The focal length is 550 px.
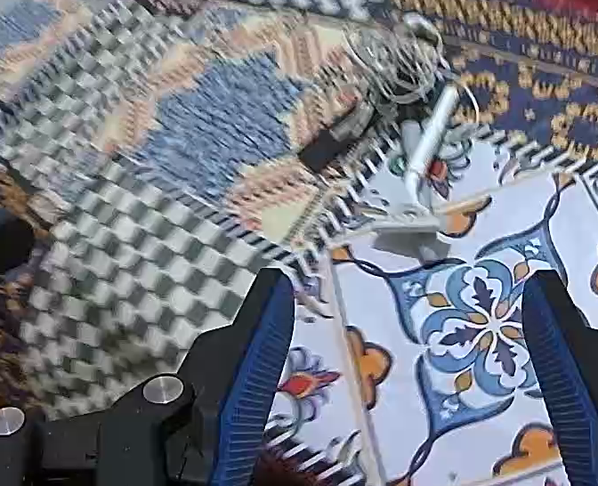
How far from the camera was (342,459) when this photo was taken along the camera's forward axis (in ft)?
0.805

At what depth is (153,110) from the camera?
414mm

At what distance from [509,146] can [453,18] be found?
0.121 meters

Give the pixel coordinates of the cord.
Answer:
(396, 62)

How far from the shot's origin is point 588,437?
7.2 cm

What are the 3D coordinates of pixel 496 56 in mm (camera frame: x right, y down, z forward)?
(126, -119, 322)

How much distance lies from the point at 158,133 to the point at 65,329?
0.526ft

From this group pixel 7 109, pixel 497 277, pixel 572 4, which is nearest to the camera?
pixel 497 277

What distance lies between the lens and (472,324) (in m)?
0.253

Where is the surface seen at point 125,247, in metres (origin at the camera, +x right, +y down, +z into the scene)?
(-0.115, 0.006, 0.351)

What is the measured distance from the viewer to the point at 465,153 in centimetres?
29.7

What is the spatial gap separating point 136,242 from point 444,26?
25.5 centimetres

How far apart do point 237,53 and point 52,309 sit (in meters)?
0.241

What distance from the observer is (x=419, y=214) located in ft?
0.943

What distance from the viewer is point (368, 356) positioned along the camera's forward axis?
10.40 inches

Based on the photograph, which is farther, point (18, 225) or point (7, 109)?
point (7, 109)

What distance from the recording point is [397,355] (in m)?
0.260

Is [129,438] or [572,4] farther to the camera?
[572,4]
